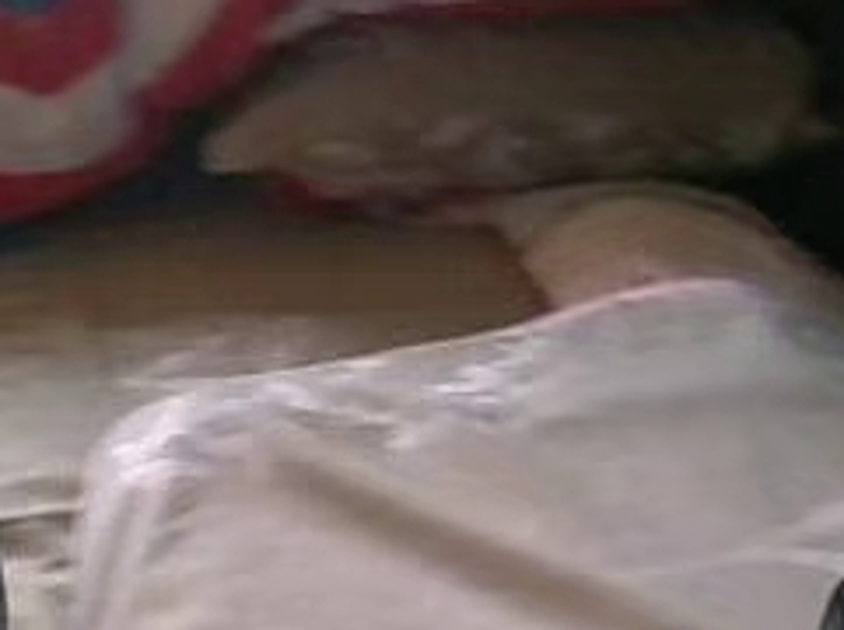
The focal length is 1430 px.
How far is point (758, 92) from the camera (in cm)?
94.2
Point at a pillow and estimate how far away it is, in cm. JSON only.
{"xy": [390, 113], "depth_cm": 89.3}
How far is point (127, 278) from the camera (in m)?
0.920
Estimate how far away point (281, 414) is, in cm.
62.3
